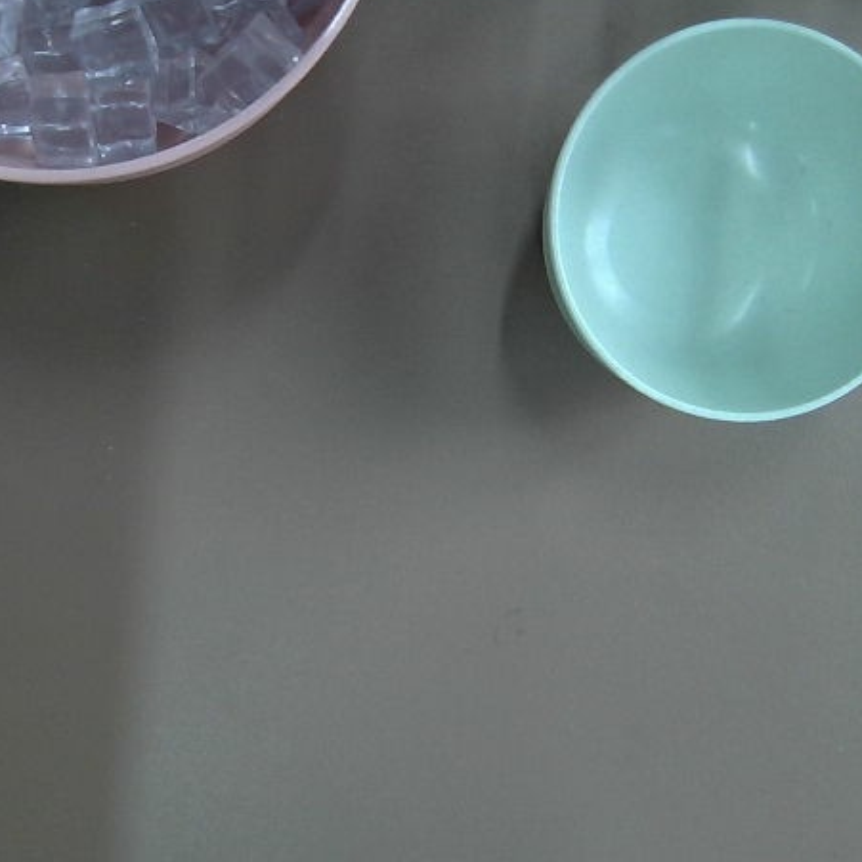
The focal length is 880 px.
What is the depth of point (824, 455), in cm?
36.0
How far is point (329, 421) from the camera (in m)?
0.351
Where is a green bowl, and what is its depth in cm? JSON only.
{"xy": [729, 207], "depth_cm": 34.6}
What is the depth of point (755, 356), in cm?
33.4
